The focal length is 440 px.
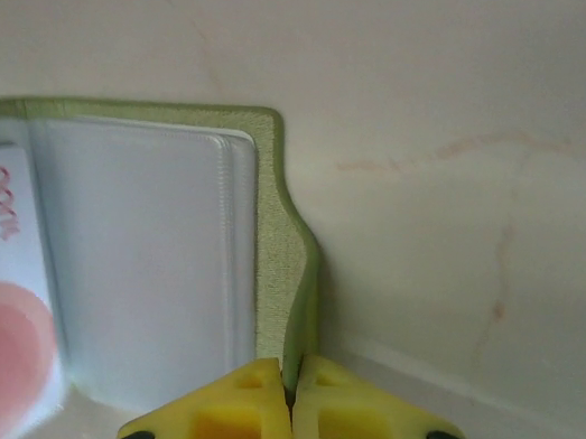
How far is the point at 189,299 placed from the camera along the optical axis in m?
0.130

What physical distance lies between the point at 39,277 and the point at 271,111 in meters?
0.102

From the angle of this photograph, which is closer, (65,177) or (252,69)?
(252,69)

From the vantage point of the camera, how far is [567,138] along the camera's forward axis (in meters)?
0.076

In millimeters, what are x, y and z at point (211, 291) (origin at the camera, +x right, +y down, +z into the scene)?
(-23, 21, 125)

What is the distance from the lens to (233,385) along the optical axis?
7.8 centimetres

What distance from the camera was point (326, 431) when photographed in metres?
0.072

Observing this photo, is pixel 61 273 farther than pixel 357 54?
Yes

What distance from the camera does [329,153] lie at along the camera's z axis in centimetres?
9.7

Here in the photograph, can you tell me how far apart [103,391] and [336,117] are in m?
0.142

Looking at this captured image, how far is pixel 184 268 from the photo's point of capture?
127 mm

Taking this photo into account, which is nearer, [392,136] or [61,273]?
[392,136]

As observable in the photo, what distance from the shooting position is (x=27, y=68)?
0.137 m

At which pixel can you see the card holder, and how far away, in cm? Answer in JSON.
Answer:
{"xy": [150, 260], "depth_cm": 13.3}

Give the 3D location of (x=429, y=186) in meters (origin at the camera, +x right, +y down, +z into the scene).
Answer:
(0.027, -0.007, 0.089)

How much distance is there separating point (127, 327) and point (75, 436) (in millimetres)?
83

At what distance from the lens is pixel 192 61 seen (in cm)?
10.8

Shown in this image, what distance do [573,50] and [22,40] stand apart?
0.147m
